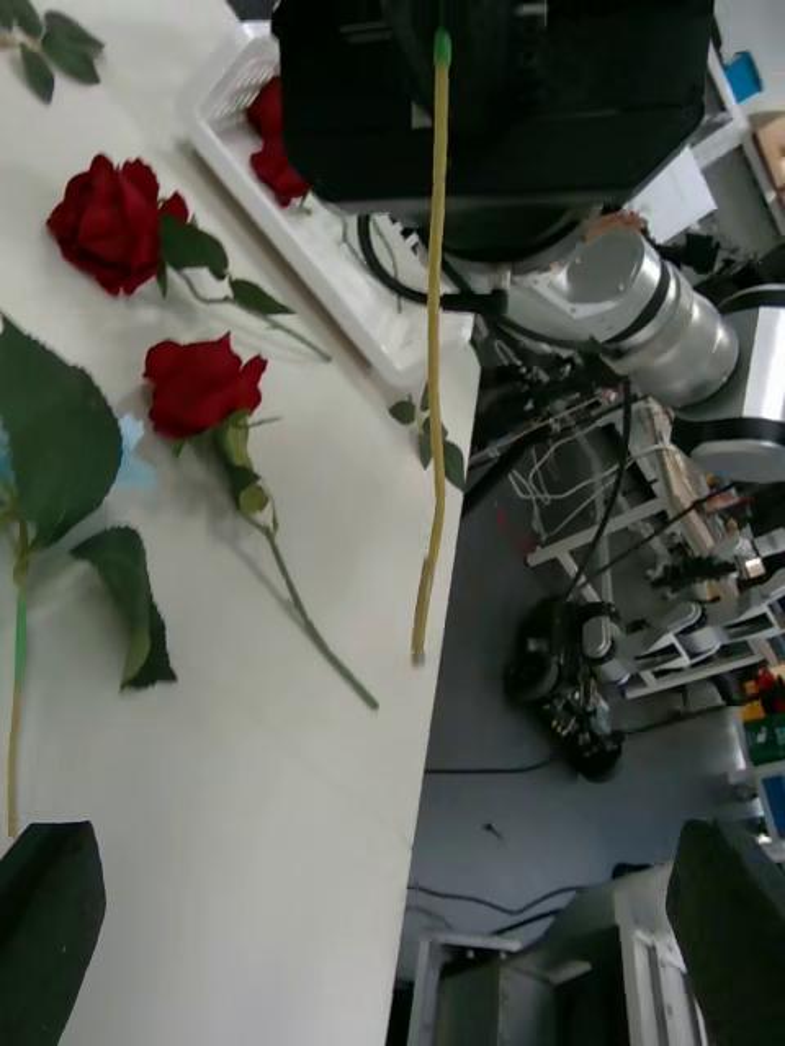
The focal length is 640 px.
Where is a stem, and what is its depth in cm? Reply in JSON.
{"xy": [269, 535], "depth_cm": 46.3}
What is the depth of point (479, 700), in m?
2.171
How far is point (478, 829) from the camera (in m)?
1.868
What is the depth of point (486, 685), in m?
2.244
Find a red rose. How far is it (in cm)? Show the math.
Pixel: (197, 386)
Edge pixels: (153, 393), (258, 379)
Size in the image = √((258 - 153)² + (393 - 379)²) = 106 px
Real size ≈ 7.0 cm
Distance = focal length · real size / size in the image = 640 · 7.0 / 106 = 42.3 cm
